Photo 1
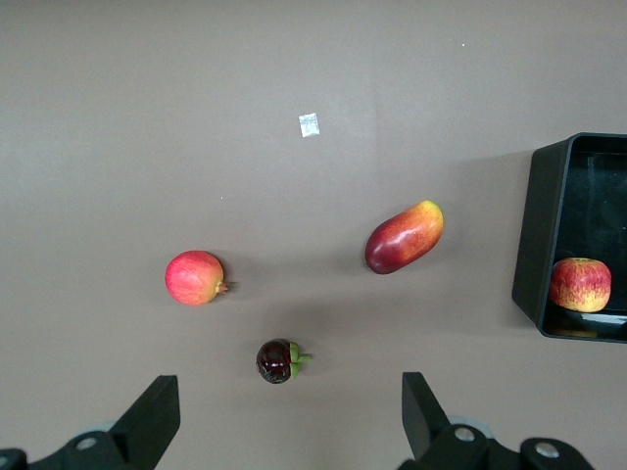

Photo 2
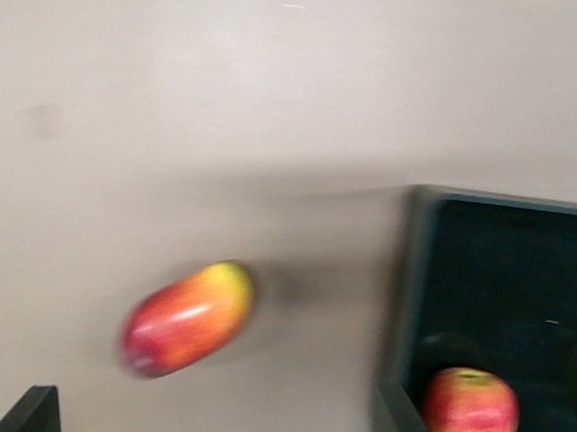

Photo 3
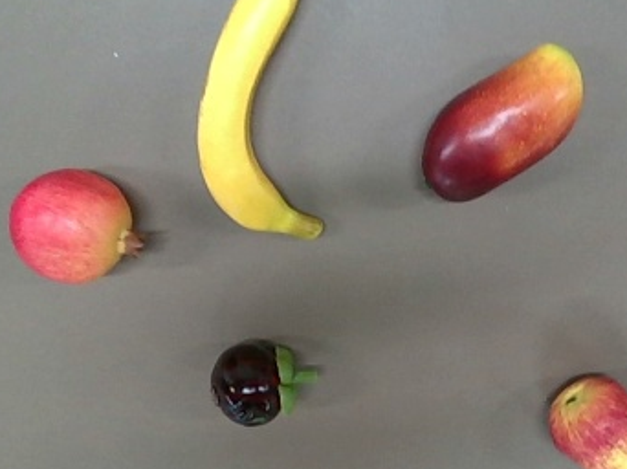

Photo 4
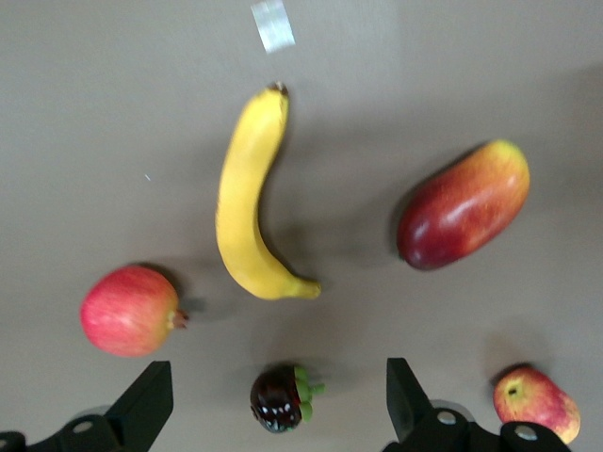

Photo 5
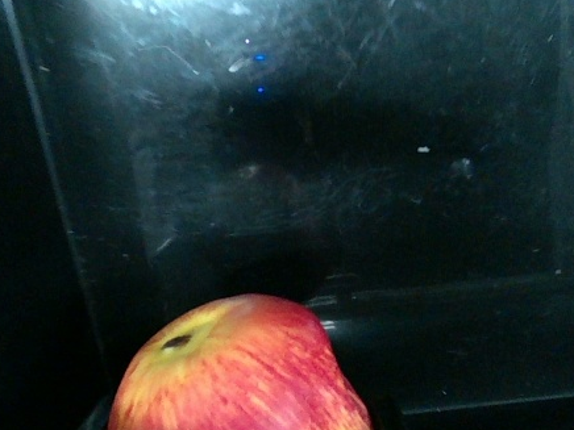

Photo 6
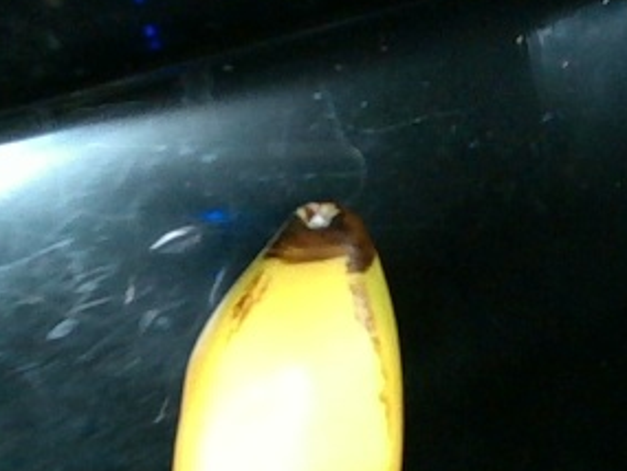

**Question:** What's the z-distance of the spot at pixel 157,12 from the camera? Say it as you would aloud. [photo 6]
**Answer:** fourteen centimetres

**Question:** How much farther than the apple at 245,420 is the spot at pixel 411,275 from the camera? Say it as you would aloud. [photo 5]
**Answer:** nine centimetres

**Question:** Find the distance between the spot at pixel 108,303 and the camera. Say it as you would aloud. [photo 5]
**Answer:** twenty centimetres

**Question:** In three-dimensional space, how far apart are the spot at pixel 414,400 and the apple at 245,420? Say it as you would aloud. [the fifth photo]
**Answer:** thirteen centimetres

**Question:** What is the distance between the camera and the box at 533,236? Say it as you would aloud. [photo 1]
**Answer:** forty-nine centimetres

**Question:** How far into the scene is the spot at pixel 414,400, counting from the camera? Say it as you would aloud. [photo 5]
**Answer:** twenty-two centimetres

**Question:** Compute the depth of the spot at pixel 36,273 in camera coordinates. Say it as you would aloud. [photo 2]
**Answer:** forty-six centimetres

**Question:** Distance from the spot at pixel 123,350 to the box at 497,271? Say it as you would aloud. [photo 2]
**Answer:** thirty-one centimetres

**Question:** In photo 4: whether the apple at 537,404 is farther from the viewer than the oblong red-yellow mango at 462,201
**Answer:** yes

